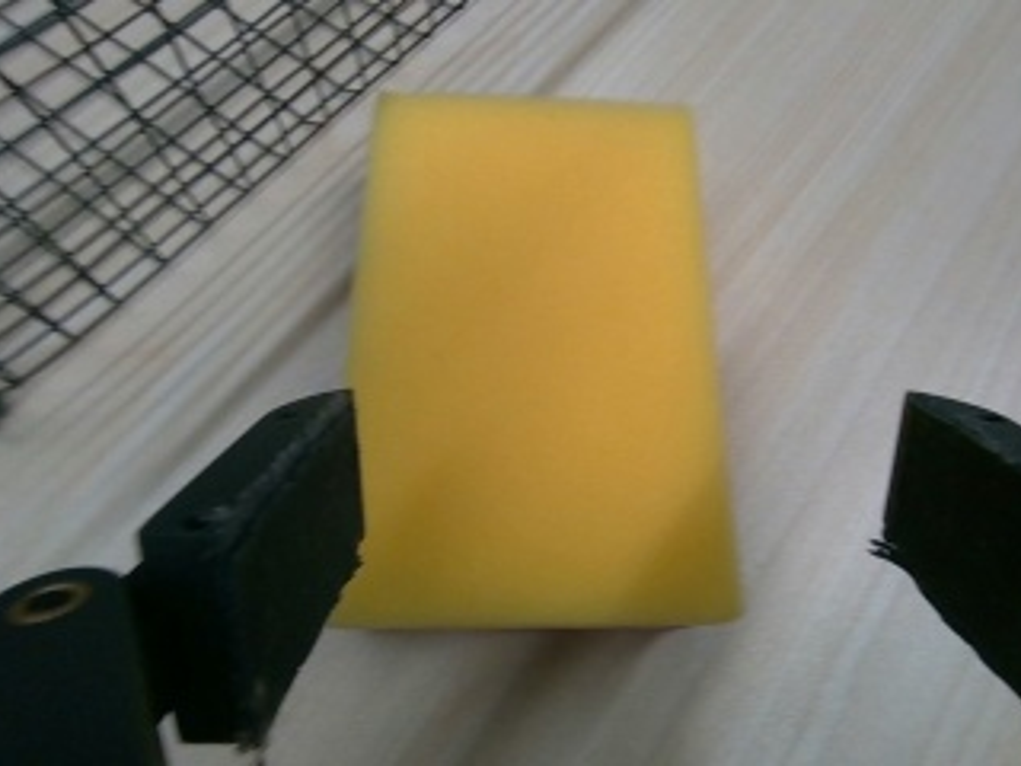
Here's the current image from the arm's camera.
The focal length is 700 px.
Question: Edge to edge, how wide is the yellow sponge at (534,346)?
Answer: 0.068 m

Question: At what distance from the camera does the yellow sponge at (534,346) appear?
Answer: 0.131 m

